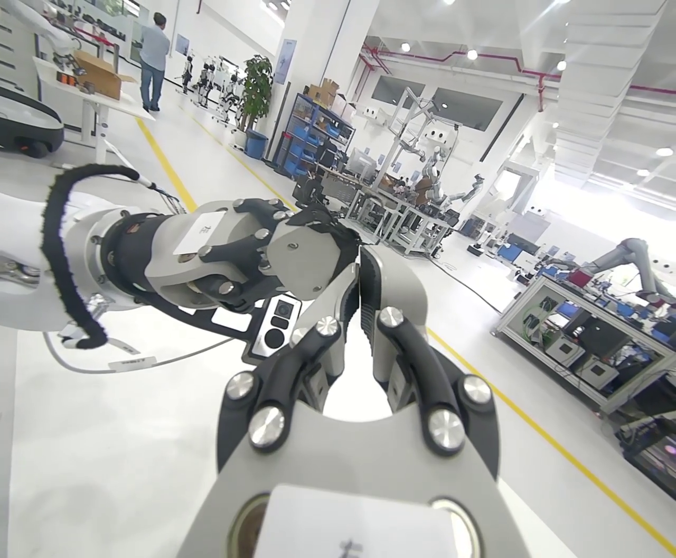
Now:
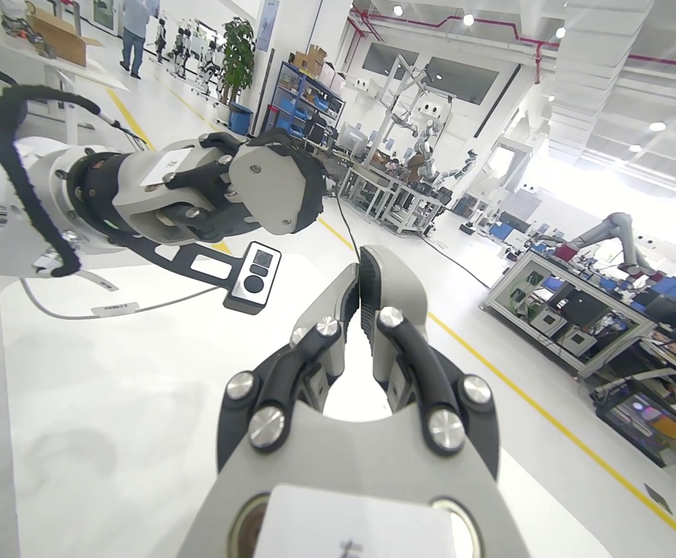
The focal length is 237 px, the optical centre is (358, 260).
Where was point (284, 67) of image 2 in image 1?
[299, 98]
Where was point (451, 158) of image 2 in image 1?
[458, 182]
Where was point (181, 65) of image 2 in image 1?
[204, 95]
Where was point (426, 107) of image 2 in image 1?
[433, 133]
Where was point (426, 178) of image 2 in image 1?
[434, 201]
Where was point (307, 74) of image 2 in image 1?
[320, 104]
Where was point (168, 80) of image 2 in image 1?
[191, 109]
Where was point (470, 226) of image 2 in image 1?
[478, 247]
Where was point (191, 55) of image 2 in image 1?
[214, 87]
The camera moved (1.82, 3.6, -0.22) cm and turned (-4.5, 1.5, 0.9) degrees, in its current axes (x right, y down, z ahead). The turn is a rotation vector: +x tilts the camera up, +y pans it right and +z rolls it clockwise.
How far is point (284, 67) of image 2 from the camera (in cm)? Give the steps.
Same point in image 1: (299, 98)
Lens distortion: small
Without the rotation = (299, 98) rotated by (4.5, -1.5, -0.9) degrees = (286, 69)
Parallax in x = 286 - 284 = 2 px, too small to triangulate
Depth ≈ 443.7 cm
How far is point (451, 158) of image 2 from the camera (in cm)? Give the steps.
Same point in image 1: (458, 182)
Lens distortion: small
Without the rotation = (458, 182) rotated by (4.5, -1.5, -0.9) degrees = (452, 160)
Parallax in y = 160 - 158 = 2 px, too small to triangulate
Depth ≈ 559.1 cm
